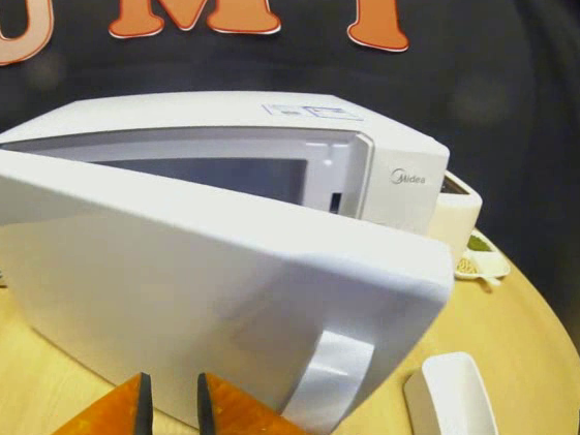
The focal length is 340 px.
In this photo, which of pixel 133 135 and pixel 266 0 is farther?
pixel 266 0

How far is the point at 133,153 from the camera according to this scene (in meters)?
0.243

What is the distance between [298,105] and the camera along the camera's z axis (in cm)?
35.8

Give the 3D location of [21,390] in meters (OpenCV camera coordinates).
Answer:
(-0.257, 0.208, 0.220)

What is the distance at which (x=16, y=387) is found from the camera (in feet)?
0.721

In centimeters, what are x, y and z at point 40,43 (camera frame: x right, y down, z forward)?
(-50.1, -47.8, 51.4)

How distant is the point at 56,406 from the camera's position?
218 mm

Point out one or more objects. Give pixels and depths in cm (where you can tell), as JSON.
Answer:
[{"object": "white microwave", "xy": [219, 133], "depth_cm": 24.9}, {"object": "white container", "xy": [457, 216], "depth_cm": 40.0}, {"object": "small white oblong dish", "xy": [452, 413]}]

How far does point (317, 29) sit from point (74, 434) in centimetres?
78.1

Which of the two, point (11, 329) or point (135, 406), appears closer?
point (135, 406)

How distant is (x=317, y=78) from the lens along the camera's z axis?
0.683 meters

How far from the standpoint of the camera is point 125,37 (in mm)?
559

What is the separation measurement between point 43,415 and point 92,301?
0.614 ft

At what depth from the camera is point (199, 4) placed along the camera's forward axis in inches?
21.62

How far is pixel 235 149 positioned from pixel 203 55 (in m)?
0.497

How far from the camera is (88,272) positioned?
0.164 metres

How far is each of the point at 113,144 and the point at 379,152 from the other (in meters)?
0.205
